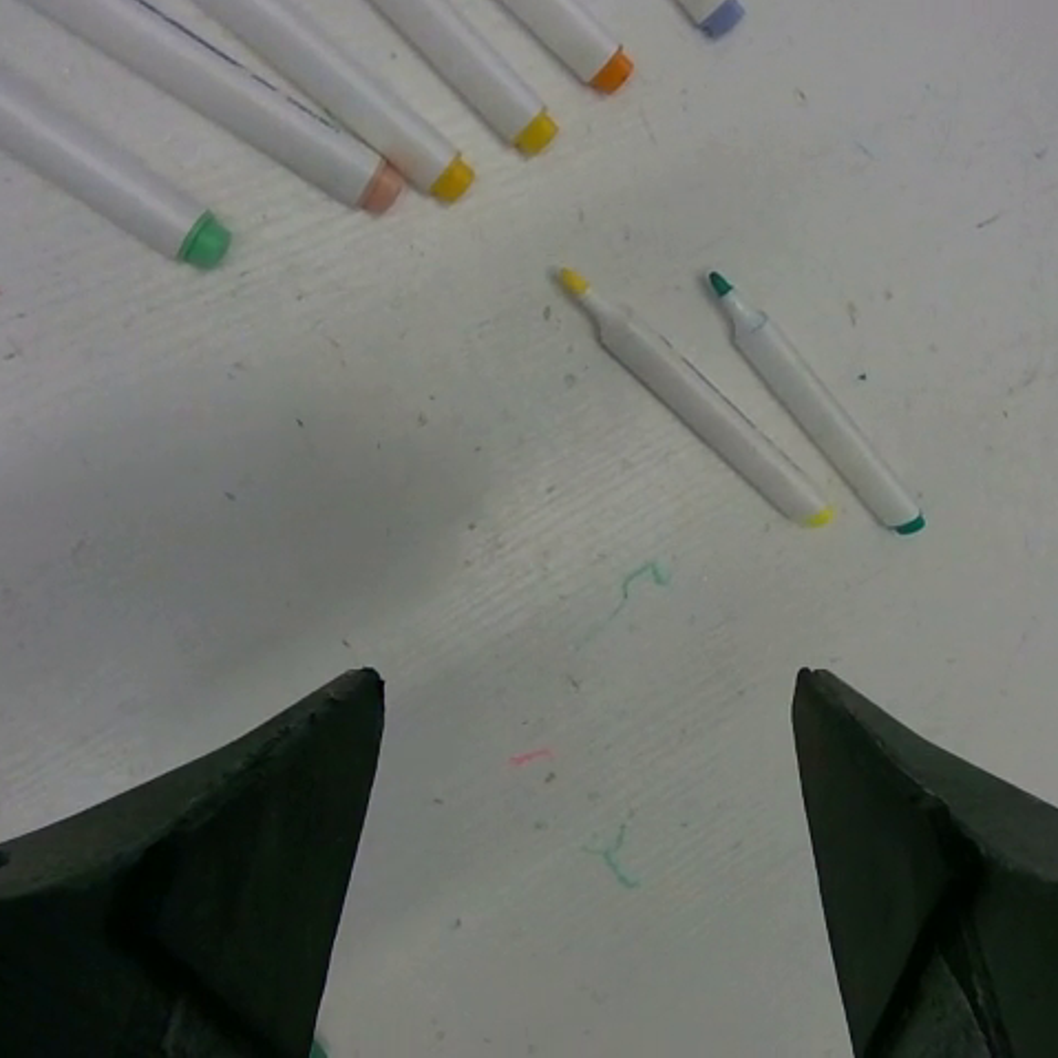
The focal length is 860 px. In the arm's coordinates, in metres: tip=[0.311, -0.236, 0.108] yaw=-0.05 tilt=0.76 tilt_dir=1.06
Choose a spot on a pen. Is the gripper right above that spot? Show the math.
Pen: pixel (626, 339)
Going straight down, the gripper lands at: (474, 566)
Gap right in the image: about 0.041 m
Gap up in the image: about 0.061 m
Image right, in the arm's axes = (cos(yaw), sin(yaw)) = (cos(-0.05), sin(-0.05)) = (0.999, -0.050)
Image up, in the arm's axes = (-sin(yaw), cos(yaw)) = (0.050, 0.999)
Move = gap right * image right + gap up * image up = 0.041 * (0.999, -0.050) + 0.061 * (0.050, 0.999) = (0.044, 0.059) m
New position = tip + move = (0.311, -0.236) + (0.044, 0.059) = (0.355, -0.177) m
Distance to move = sqrt(0.044^2 + 0.059^2) = 0.074 m
Lined up (within 0.02 m)? 0.074 >= 0.02, so no
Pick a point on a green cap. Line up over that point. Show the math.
Green cap: pixel (204, 246)
Going straight down, the gripper lands at: (474, 566)
Gap right in the image: about -0.061 m
Gap up in the image: about 0.078 m
Image right, in the arm's axes = (cos(yaw), sin(yaw)) = (cos(-0.05), sin(-0.05)) = (0.999, -0.050)
Image up, in the arm's axes = (-sin(yaw), cos(yaw)) = (0.050, 0.999)
Move = gap right * image right + gap up * image up = -0.061 * (0.999, -0.050) + 0.078 * (0.050, 0.999) = (-0.057, 0.081) m
New position = tip + move = (0.311, -0.236) + (-0.057, 0.081) = (0.254, -0.155) m
Distance to move = sqrt((-0.057)^2 + 0.081^2) = 0.099 m
Lined up already (within 0.02 m)? 0.099 >= 0.02, so no
